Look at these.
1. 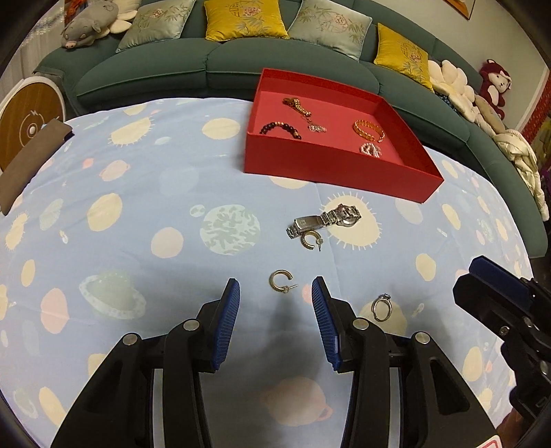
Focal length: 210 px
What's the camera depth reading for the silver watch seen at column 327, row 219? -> It's roughly 19.0 centimeters from the lens.
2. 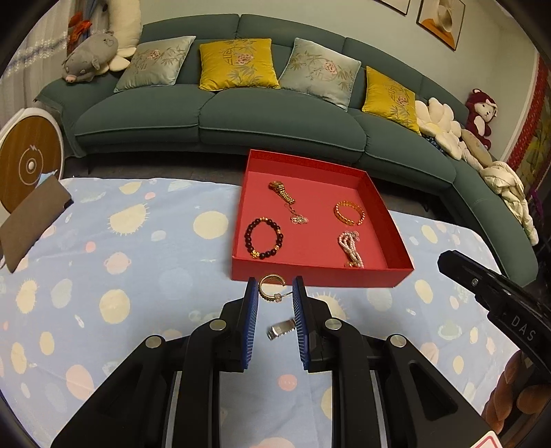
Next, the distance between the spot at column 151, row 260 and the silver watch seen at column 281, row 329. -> Roughly 18.1 centimeters in a straight line.
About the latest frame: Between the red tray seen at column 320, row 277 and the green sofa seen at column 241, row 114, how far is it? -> It comes to 71.9 centimeters.
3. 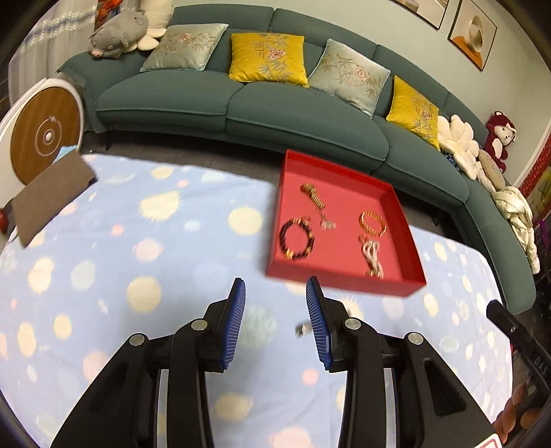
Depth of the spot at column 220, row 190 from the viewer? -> Close to 33.7 centimeters.
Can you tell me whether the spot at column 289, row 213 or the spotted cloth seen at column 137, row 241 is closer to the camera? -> I'd say the spotted cloth seen at column 137, row 241.
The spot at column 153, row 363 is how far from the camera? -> Depth: 6.1 centimeters.
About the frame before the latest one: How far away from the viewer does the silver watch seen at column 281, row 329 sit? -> That's 21.0 centimeters.
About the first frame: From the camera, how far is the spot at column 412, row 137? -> 25.4 centimeters, roughly.
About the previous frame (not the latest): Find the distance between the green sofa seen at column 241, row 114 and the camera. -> Roughly 72.2 centimeters from the viewpoint.
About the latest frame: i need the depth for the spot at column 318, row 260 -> Maybe 30.1 centimeters.
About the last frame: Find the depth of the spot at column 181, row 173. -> That's 33.9 centimeters.
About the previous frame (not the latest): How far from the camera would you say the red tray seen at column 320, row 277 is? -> 24.3 centimeters, roughly.
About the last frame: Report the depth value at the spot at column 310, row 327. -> I'd estimate 23.4 centimeters.
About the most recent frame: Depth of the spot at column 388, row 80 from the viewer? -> I'd estimate 96.9 centimeters.
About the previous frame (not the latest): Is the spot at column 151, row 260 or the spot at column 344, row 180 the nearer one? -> The spot at column 151, row 260 is in front.
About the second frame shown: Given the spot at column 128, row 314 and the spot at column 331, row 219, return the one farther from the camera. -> I'd go with the spot at column 331, row 219.
